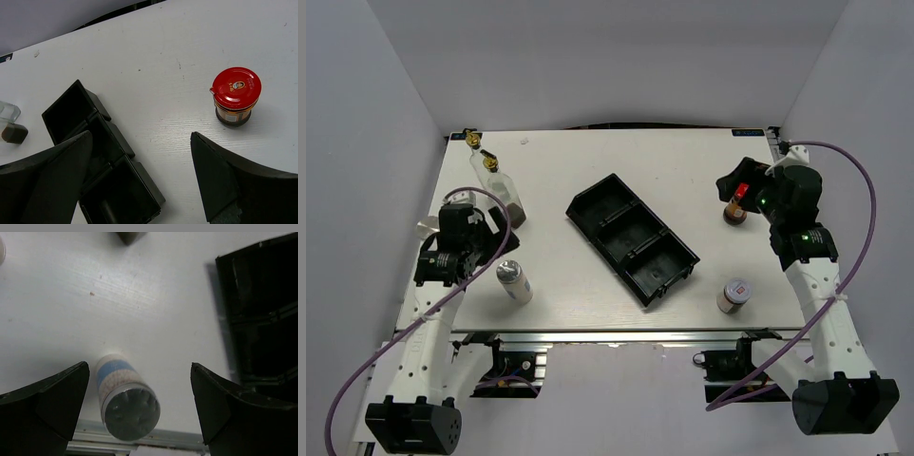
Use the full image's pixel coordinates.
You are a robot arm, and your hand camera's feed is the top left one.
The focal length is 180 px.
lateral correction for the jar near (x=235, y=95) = right
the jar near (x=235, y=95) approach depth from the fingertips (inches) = 4.1
